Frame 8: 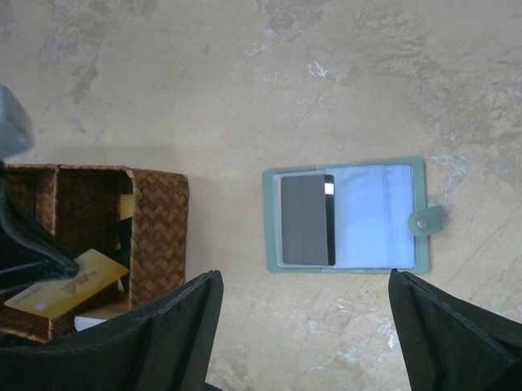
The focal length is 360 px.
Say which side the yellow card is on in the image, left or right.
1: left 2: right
1
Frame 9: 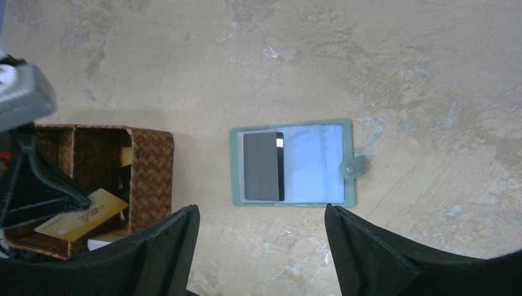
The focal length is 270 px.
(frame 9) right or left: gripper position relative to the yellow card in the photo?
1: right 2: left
1
